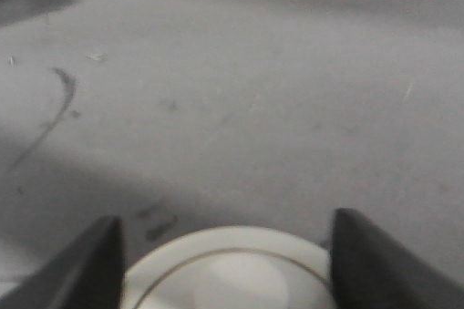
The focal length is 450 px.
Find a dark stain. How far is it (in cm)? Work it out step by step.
Position in the image: (154, 233)
Opposite edges: (145, 238), (177, 221)
Size in the image = sqrt((177 - 145)^2 + (238 - 221)^2) = 36 px
True size ≈ 2.1 cm
Distance = focal length * true size / size in the image = 450 * 2.1 / 36 = 26.2 cm
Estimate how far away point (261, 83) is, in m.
0.404
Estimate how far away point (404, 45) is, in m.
0.462
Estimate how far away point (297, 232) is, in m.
0.253
